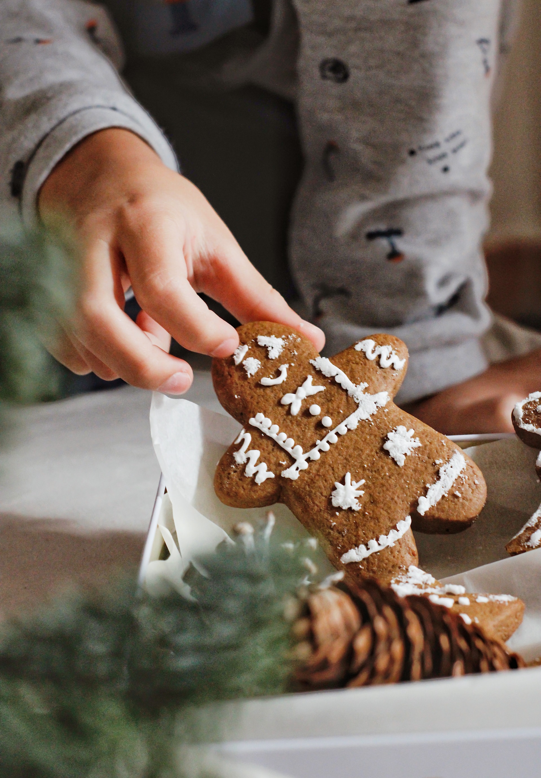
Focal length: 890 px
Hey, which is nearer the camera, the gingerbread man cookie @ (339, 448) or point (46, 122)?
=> the gingerbread man cookie @ (339, 448)
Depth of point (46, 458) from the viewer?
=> 49.4 cm
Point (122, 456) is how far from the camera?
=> 49.9 cm
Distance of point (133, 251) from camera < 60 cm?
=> yes
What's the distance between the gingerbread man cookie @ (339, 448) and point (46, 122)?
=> 25.1 cm
